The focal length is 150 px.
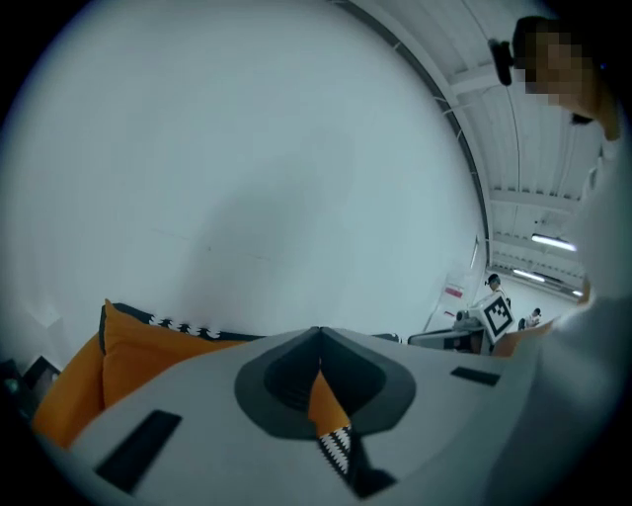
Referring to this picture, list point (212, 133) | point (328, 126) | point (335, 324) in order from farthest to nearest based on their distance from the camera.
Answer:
point (335, 324), point (328, 126), point (212, 133)

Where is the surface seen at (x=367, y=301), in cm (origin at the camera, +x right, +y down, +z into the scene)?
(25.7, 24.5, 73.1)

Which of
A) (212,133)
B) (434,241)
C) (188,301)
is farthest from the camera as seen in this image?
(434,241)

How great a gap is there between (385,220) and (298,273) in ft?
1.594

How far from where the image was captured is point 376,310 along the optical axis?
783mm

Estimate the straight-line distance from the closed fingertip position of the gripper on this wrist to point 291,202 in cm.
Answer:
44.2

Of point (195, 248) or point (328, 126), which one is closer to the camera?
point (195, 248)

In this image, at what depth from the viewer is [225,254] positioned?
416 mm

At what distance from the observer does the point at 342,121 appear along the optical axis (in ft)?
1.592

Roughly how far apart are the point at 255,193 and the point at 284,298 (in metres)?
0.376

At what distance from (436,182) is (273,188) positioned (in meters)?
1.166

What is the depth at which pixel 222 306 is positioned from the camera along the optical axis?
0.436 meters

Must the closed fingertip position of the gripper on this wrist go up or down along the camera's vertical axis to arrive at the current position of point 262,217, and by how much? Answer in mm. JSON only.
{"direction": "up", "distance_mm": 168}

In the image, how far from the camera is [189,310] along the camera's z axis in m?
0.385

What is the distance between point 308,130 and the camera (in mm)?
443

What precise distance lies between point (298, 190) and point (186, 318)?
0.584m

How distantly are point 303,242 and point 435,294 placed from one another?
4.616ft

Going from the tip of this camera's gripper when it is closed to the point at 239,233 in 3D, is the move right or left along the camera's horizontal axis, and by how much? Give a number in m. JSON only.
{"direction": "left", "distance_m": 0.248}

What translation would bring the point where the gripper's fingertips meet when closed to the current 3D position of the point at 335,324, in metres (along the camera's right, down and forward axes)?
(0.073, 0.278, 0.553)

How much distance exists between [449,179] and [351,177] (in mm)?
1181

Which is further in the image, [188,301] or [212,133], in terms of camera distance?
[188,301]

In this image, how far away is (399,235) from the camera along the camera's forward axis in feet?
2.460

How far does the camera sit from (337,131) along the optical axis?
0.488 meters

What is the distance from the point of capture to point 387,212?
0.680 metres

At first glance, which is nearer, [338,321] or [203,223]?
[203,223]

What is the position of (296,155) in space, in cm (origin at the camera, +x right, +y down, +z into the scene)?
(-7.2, -33.4, 44.8)

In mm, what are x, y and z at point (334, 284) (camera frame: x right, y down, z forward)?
(68, 124, 614)
